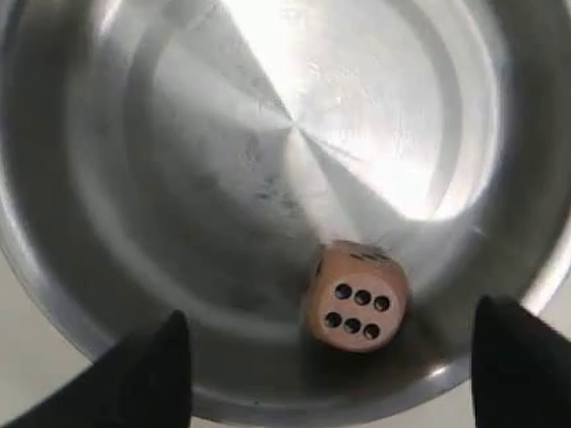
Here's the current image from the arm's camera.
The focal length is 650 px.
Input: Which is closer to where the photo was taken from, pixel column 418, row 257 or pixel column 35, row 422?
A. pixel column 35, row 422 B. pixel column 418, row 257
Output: A
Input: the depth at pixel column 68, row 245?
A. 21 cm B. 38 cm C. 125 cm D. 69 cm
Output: A
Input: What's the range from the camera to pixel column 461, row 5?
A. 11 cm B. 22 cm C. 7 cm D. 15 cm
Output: B
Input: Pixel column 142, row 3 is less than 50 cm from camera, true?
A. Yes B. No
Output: A
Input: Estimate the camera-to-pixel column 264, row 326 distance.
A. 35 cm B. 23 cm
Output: B
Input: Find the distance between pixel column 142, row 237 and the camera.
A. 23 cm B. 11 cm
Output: A
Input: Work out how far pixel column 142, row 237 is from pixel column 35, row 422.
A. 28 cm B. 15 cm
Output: B
